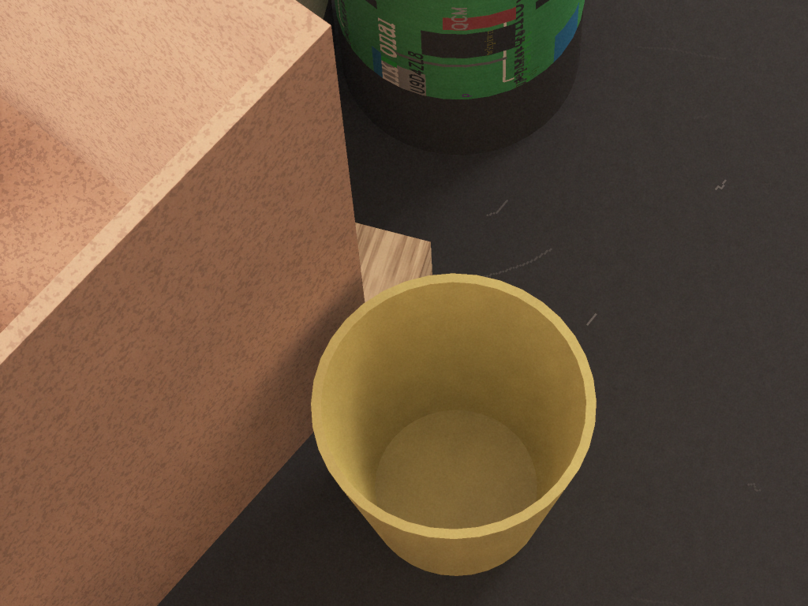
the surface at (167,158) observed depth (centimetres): 68.0
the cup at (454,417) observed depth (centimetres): 70.7
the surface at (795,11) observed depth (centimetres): 77.3
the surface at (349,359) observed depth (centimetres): 64.9
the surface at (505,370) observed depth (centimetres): 67.9
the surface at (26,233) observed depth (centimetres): 74.2
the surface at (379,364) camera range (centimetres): 66.8
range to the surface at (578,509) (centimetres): 69.6
